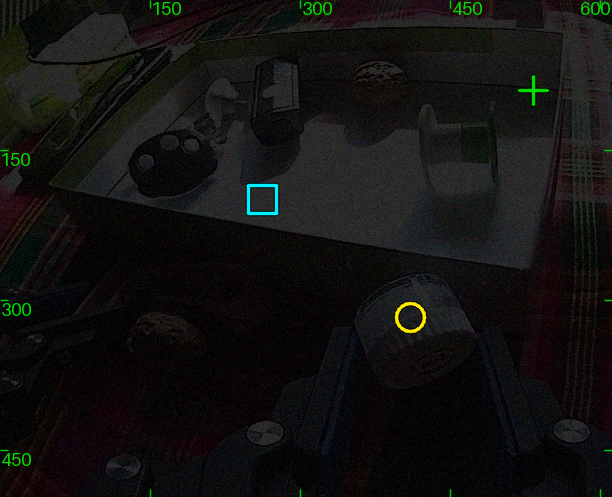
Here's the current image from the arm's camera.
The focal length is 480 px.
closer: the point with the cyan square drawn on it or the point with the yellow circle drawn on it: point with the yellow circle drawn on it
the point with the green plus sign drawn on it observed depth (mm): 216
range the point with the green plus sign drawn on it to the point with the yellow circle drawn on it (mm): 171
